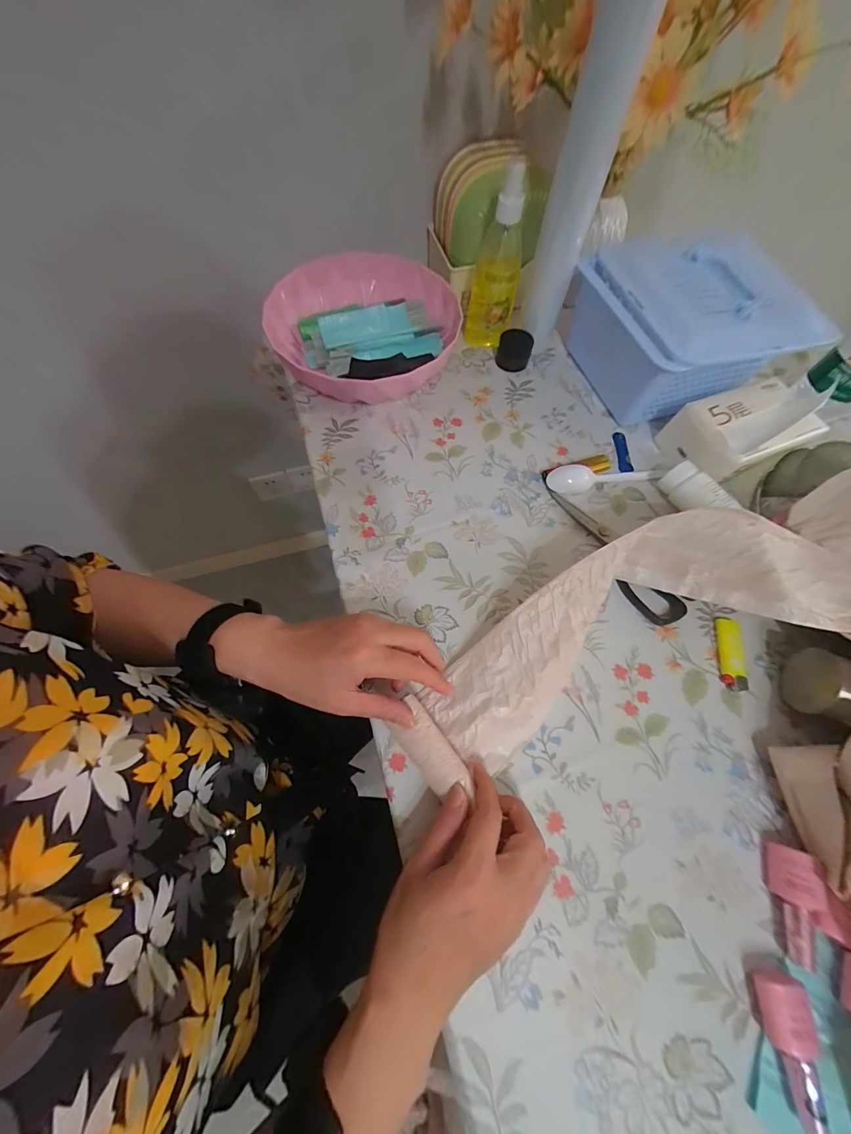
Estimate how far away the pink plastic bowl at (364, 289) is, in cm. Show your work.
Edges: (262, 326), (461, 326)
Real size ≈ 25.5 cm
Size in pixels = 461 − 262 = 199 px
Focal length ≈ 370 px
Distance from the camera = focal length × real size / size in pixels = 370 × 25.5 / 199 = 47.4 cm
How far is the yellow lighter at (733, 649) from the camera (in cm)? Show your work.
Edges: (726, 616), (735, 690)
Real size ≈ 7.1 cm
Size in pixels = √((735 − 726)² + (690 − 616)²) = 75 px
Distance from the camera = focal length × real size / size in pixels = 370 × 7.1 / 75 = 35.0 cm
